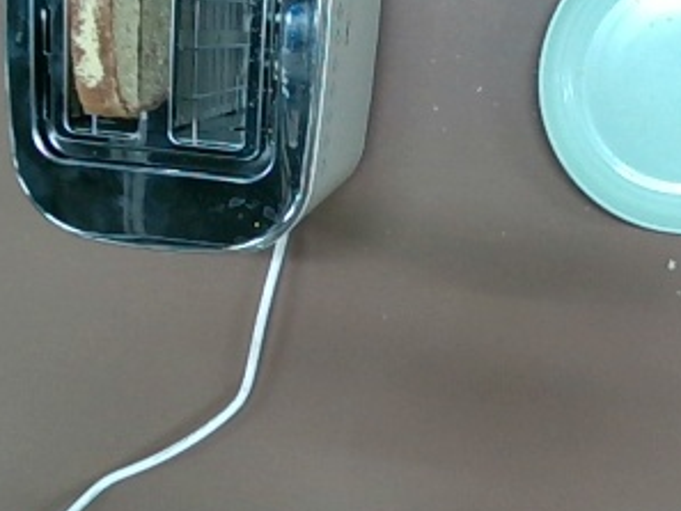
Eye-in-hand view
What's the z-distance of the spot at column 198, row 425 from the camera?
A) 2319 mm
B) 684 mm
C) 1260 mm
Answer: B
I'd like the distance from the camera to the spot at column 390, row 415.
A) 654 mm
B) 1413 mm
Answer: A
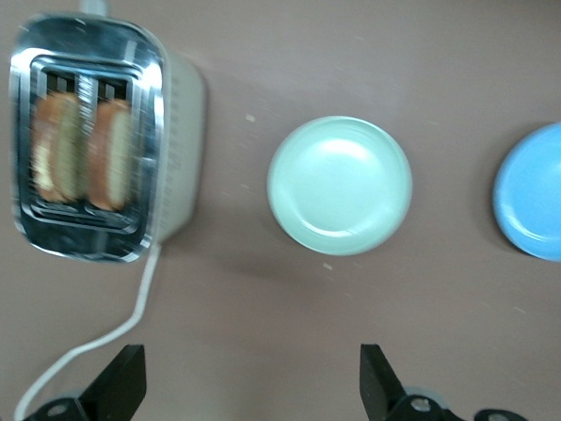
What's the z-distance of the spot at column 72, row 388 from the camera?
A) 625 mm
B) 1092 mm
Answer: A
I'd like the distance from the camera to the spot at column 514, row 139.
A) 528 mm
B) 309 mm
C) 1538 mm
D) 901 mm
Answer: A
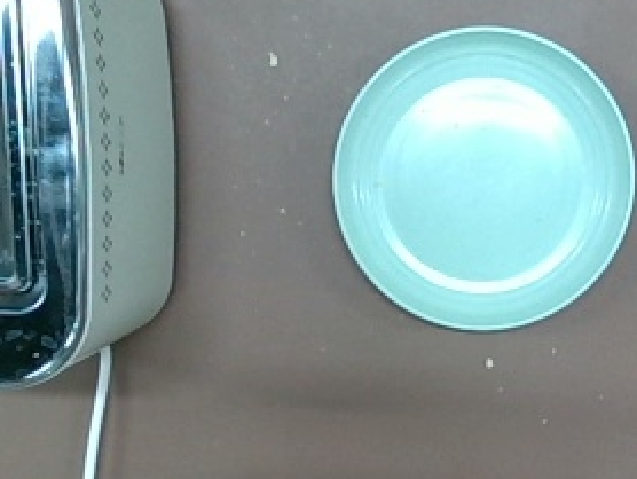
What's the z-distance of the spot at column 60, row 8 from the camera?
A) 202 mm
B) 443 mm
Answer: B
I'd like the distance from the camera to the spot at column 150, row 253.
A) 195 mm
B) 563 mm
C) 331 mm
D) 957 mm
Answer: B
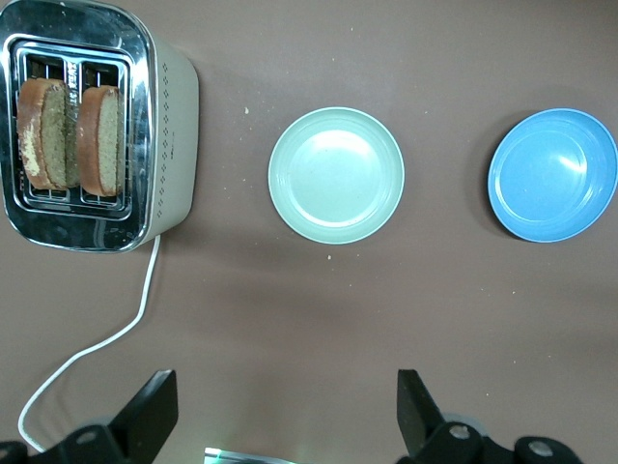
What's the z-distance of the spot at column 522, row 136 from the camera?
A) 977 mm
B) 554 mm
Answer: B
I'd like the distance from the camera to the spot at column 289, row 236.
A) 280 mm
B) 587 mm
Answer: B
